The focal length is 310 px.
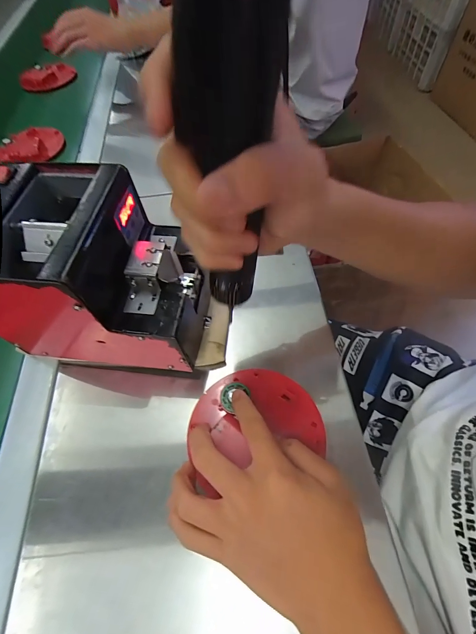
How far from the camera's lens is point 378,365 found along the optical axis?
46.8 cm

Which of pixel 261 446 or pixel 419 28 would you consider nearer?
pixel 261 446

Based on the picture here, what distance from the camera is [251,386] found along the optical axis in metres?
0.298

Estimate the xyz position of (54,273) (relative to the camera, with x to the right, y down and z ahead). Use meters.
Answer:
(-0.116, -0.028, 0.194)

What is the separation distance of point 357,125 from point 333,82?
2.895ft

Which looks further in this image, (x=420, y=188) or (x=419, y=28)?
(x=419, y=28)

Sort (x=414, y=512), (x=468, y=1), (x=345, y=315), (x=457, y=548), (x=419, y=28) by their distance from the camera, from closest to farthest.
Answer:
(x=457, y=548) < (x=414, y=512) < (x=345, y=315) < (x=468, y=1) < (x=419, y=28)

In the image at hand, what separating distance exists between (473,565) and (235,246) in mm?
337

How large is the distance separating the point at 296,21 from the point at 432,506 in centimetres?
95.0

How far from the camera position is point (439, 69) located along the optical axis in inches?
73.53

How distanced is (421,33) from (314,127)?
6.395 ft

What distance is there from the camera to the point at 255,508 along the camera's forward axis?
206 mm

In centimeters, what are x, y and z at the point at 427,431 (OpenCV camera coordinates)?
(21.0, 12.7, 33.8)

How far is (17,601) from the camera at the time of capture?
229mm

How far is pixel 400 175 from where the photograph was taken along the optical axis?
866 mm

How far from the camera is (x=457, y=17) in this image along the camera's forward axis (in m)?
1.663

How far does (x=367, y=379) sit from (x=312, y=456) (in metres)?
0.264

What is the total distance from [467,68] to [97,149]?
6.544 feet

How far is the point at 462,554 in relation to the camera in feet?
0.896

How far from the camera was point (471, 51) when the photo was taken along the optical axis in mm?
1610

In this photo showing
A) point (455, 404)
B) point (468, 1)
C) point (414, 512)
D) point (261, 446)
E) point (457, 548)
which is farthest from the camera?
point (468, 1)

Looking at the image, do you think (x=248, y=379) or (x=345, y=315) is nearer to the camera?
(x=248, y=379)

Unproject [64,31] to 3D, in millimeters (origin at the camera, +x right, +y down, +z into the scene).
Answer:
(-354, -583, 624)
